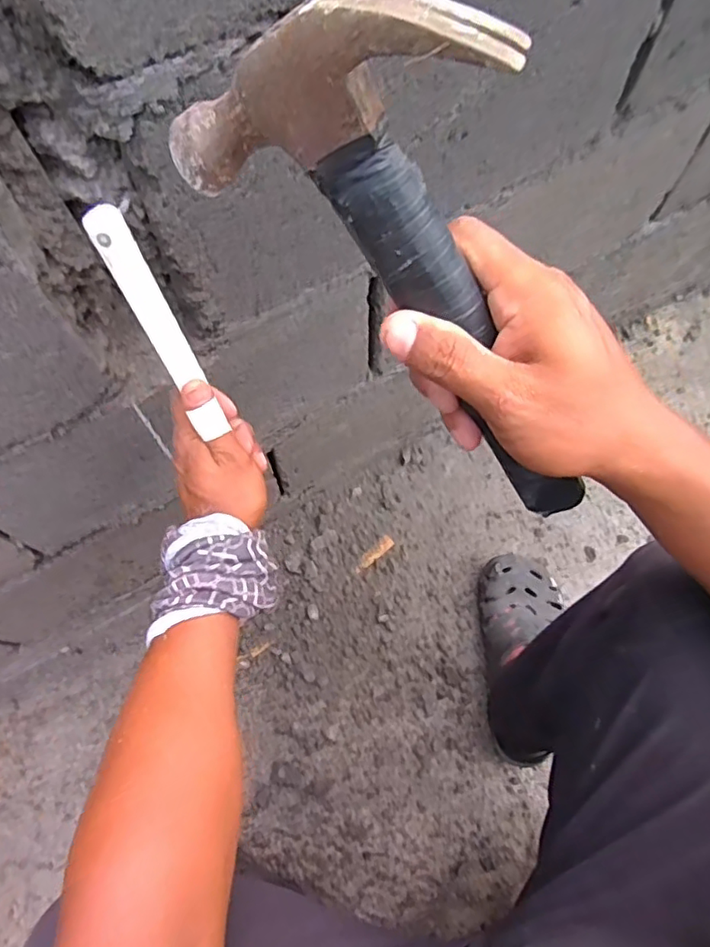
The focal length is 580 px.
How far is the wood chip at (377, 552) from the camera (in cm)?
89.8
